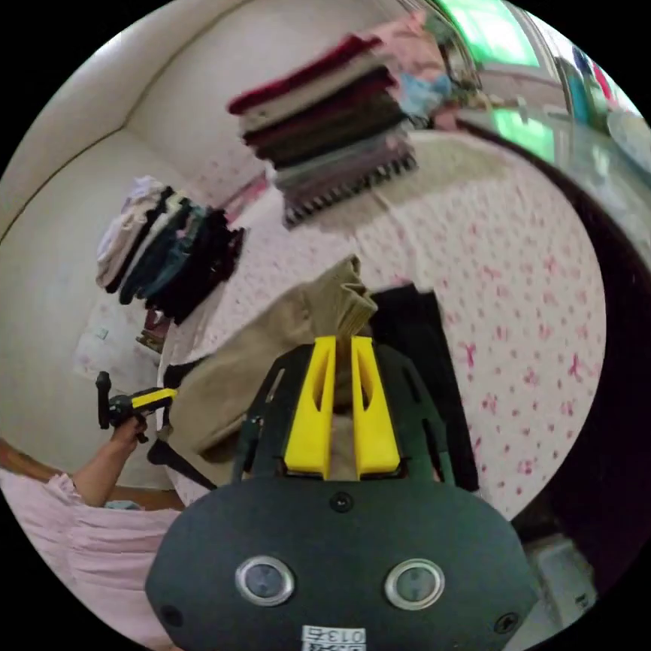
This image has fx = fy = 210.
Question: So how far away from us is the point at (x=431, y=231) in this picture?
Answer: Maybe 32.0 cm.

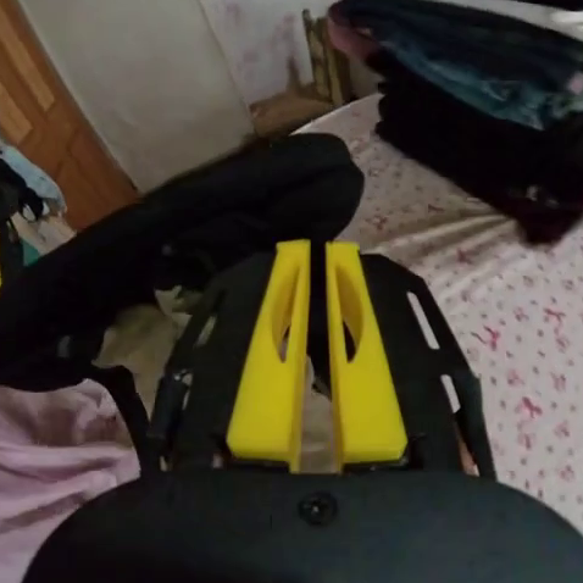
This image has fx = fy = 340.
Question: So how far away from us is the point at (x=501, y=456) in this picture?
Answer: Maybe 35.5 cm.

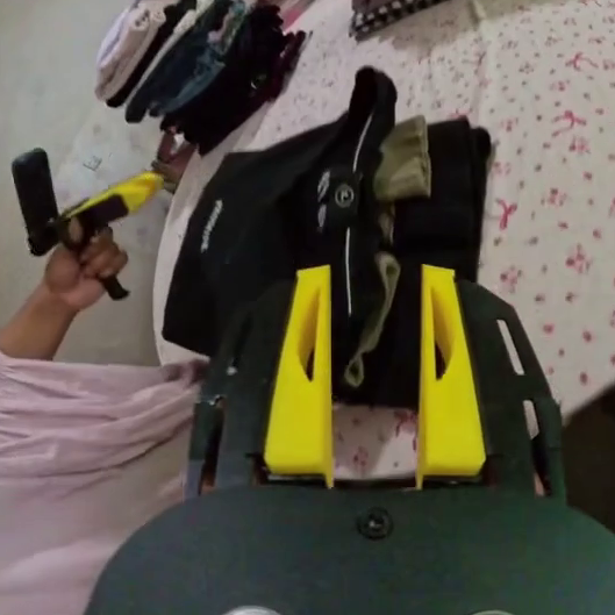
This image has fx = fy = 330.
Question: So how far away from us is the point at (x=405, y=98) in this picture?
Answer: Maybe 38.8 cm.

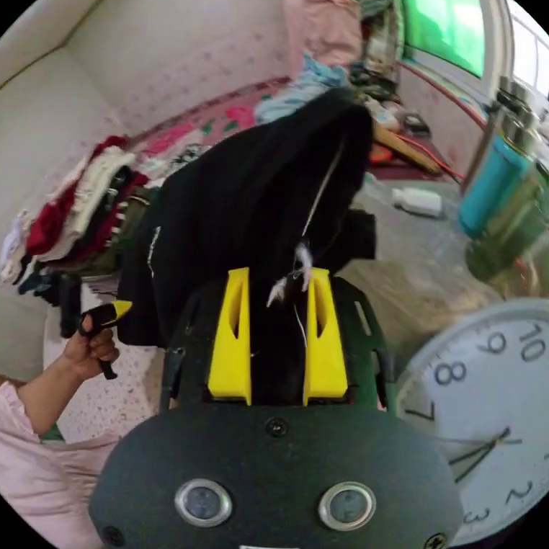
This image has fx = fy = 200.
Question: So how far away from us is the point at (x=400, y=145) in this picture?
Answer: Maybe 69.8 cm.

